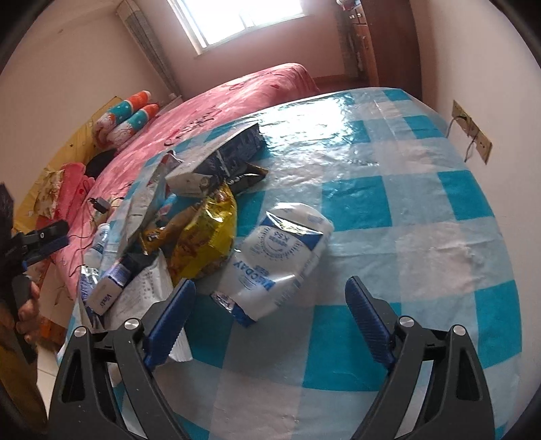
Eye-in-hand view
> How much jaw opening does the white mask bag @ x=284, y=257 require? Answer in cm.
5.0 cm
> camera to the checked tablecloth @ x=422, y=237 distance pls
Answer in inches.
5.0 in
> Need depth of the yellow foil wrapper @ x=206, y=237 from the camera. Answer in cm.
15.1 cm
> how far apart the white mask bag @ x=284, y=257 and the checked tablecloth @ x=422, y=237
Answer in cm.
10.6 cm
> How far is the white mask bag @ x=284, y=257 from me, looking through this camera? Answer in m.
0.132 m
